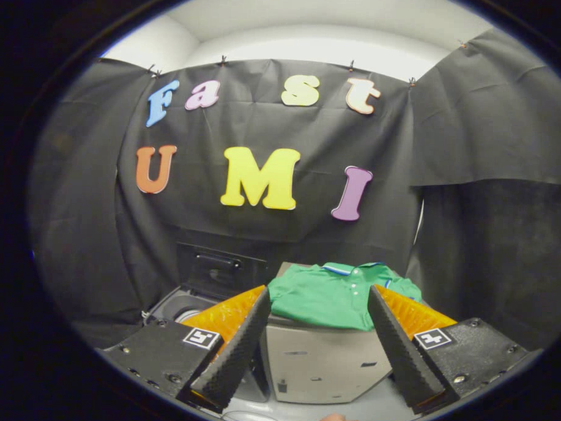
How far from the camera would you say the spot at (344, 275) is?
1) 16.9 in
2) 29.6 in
1) 16.9 in
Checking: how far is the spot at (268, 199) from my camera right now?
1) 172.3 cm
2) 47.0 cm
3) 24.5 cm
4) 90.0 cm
4) 90.0 cm
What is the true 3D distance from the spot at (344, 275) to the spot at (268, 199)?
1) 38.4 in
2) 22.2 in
2) 22.2 in
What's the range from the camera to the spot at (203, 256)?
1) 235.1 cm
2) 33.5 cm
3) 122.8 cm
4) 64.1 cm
4) 64.1 cm
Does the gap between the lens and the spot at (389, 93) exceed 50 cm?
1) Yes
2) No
1) Yes
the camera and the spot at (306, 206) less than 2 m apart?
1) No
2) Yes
2) Yes
